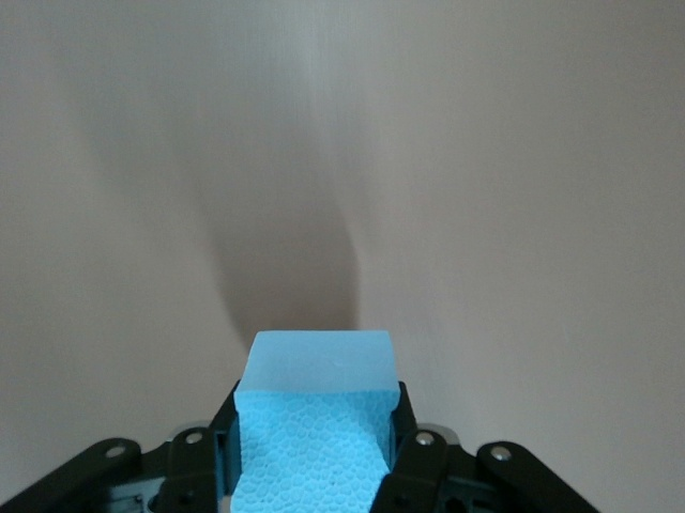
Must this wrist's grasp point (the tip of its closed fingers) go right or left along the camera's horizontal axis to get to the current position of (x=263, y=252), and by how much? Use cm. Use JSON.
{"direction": "left", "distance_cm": 3.4}

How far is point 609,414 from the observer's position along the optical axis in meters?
0.251

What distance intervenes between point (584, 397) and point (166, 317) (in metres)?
0.250

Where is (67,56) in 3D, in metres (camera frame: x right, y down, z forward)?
(-0.138, -0.102, 0.204)

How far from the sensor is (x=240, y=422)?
0.134 metres

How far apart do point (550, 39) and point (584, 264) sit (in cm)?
12.2

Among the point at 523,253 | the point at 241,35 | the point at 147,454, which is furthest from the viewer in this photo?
the point at 523,253

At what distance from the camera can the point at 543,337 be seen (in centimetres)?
24.0

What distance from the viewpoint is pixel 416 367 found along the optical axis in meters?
0.241

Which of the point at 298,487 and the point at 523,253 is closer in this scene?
the point at 298,487

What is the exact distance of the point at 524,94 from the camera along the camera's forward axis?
21.5cm

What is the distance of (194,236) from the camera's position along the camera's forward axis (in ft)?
0.729

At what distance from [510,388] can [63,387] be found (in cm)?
25.9

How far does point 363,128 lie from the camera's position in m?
0.214

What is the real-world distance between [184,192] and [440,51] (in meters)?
0.151

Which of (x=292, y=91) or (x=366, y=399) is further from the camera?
(x=292, y=91)

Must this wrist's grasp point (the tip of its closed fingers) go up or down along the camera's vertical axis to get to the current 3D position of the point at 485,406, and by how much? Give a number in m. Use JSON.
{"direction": "down", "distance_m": 0.025}

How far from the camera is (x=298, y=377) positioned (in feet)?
0.445

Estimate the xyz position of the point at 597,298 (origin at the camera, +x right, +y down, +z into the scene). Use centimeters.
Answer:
(14.5, 2.2, 23.7)

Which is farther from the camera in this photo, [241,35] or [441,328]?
[441,328]

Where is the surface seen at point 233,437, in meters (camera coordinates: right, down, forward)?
(-0.035, 0.055, 0.128)

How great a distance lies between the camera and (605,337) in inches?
9.52

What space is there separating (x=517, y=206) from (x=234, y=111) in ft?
0.518

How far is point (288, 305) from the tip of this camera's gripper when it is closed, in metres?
0.080

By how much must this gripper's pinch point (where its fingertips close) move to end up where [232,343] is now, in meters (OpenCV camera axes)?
(-0.054, -0.016, 0.070)

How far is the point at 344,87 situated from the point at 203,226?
4.06 inches

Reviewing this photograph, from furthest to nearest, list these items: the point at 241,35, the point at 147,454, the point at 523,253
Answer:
the point at 523,253
the point at 241,35
the point at 147,454
